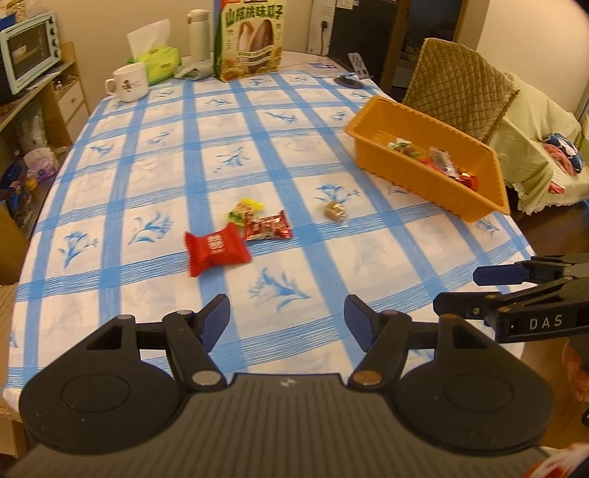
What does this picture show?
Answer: A robot gripper reaches over a table with a blue and white checked cloth, where a few small wrapped packets lie near an orange-yellow bin.
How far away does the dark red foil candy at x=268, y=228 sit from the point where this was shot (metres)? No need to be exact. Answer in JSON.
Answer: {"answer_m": 0.30}
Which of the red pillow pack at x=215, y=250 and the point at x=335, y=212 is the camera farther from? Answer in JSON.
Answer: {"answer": "point at x=335, y=212"}
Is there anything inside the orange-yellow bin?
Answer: Yes, there are some small wrapped packets in it.
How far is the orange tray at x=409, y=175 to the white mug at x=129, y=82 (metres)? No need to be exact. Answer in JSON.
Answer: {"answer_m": 0.62}
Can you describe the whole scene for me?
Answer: A table covered with a blue and white plaid cloth has several small wrapped packets in the middle and an orange-yellow bin holding more packets on the right. A mug, a green tissue pack and a large printed bag stand at the far end, with a shelf on the left and a covered chair and seat on the right. Dark gripper parts fill the bottom of the view, and another dark gripper comes in from the right.
